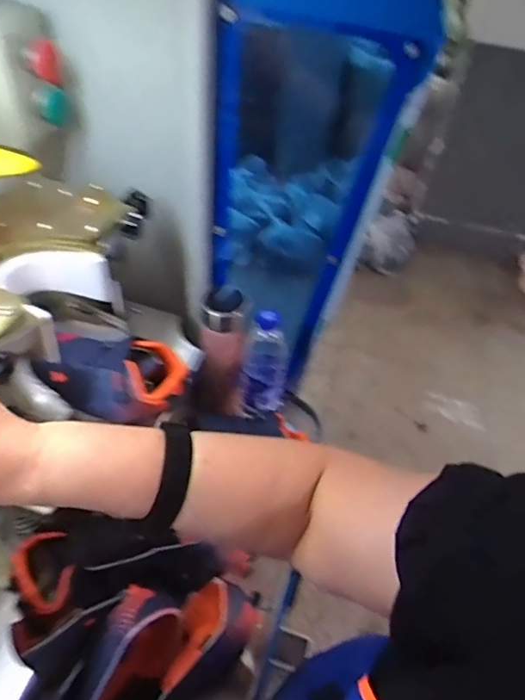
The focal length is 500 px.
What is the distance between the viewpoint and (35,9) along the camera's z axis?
0.532m

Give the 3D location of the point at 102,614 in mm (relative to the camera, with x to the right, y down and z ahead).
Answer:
(-169, 280, 529)

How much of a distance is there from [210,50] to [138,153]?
0.494 feet

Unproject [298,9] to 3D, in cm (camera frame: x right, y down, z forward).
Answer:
(4.2, -39.8, 60.0)

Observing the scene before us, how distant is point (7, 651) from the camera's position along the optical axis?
444mm

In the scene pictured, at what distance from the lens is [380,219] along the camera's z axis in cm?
260.3

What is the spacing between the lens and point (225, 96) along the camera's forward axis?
0.563m

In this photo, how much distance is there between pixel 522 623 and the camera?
0.259 m

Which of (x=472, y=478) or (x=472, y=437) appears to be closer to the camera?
(x=472, y=478)

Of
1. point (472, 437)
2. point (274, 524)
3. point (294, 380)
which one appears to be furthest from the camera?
point (472, 437)

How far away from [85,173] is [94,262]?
7.36 inches

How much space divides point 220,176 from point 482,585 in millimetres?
514

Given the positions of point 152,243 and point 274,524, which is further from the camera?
point 152,243

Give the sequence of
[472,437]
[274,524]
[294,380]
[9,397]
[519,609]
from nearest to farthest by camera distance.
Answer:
[519,609], [274,524], [9,397], [294,380], [472,437]

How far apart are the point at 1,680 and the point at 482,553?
41.6cm

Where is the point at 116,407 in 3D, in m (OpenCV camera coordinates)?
(-0.155, 0.062, 0.537)

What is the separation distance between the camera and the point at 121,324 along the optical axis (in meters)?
0.665

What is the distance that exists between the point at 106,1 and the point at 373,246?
2.190 meters

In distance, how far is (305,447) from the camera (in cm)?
40.2

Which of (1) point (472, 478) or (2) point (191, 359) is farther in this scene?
(2) point (191, 359)

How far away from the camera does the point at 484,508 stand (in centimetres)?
27.8

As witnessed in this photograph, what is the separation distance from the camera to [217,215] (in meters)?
0.651

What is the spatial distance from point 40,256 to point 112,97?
207 millimetres
